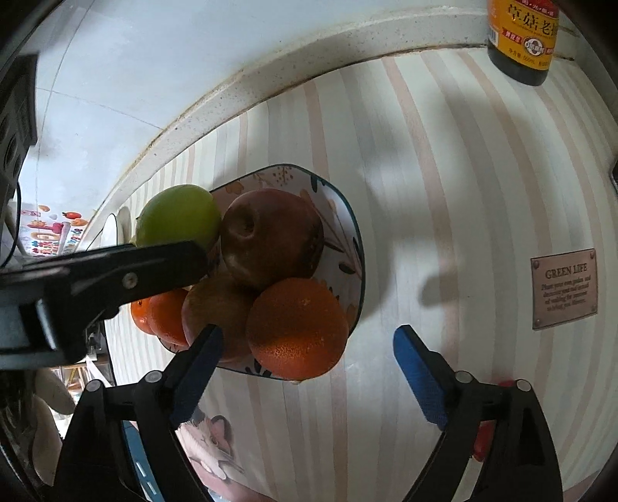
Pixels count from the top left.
Query: If someone looked at this image through the back of the sheet, on which side of the dark orange at pixel (297, 324) would they see the green apple, right or left?
Result: right
Query: Viewing this photo on a small screen that starts at the top and scrolls down, which of the green apple or the dark orange at pixel (297, 324) comes into view last?
Result: the dark orange
Query: Would tapping the green apple from the left move it closer to the middle of the image?
Result: yes
Query: Looking from the bottom of the picture upward, is the green apple seen later than the dark orange at pixel (297, 324)?
Result: yes
